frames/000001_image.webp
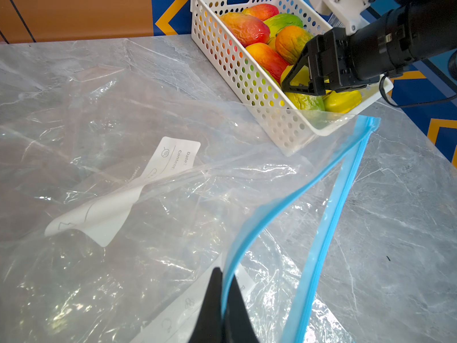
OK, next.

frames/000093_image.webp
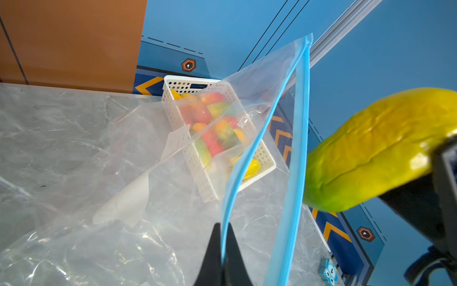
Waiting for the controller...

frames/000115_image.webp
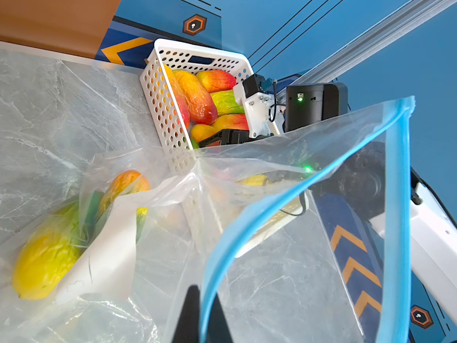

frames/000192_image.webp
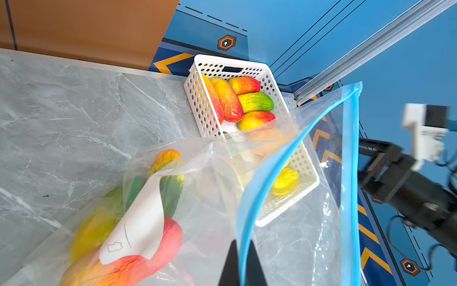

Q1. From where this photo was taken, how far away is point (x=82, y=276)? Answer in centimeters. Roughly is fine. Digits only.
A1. 23

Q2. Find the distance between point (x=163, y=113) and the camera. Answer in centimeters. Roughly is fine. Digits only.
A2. 44

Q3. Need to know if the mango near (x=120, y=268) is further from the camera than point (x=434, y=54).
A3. No.

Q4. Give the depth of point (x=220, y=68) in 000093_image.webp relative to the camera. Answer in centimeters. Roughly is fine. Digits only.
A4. 54

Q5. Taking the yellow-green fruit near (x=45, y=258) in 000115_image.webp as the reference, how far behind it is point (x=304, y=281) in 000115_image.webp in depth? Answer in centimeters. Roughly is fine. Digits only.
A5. 34

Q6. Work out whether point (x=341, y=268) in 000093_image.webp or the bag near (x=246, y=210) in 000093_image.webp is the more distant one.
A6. point (x=341, y=268) in 000093_image.webp

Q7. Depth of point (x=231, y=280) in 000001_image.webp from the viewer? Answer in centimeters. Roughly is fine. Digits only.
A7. 8

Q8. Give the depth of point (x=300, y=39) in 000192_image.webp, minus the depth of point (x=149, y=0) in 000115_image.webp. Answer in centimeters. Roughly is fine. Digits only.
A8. 17

